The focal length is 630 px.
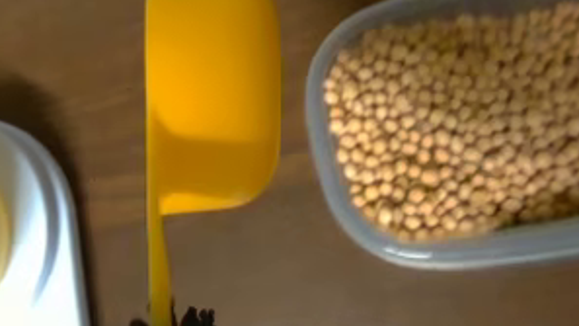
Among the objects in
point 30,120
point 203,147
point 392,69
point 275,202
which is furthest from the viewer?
point 30,120

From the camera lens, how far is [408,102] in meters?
0.296

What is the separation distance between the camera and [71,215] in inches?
14.17

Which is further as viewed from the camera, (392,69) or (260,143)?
(392,69)

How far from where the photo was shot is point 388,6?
291 millimetres

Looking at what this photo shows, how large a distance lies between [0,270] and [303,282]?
166 mm

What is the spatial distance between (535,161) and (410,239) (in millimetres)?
65

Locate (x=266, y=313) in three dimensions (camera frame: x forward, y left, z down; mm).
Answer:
(351, 14, 82)

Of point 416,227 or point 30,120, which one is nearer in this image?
point 416,227

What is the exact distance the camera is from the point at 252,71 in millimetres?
112

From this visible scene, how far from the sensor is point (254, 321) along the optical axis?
0.351 metres

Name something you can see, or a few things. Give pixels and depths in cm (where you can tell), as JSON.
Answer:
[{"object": "small round beige-tan beans", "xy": [507, 118], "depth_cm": 30.3}, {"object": "bright yellow measuring scoop", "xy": [211, 81], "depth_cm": 10.7}, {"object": "clear rounded rectangular plastic tub", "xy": [507, 246]}]

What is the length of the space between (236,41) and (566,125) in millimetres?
231

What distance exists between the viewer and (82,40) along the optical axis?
1.307 feet

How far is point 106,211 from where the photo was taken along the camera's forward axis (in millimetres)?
375

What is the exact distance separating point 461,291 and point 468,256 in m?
0.072

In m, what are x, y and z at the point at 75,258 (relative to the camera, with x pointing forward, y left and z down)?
(0.355, 0.125, 0.056)

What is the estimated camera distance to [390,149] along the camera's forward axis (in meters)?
0.292
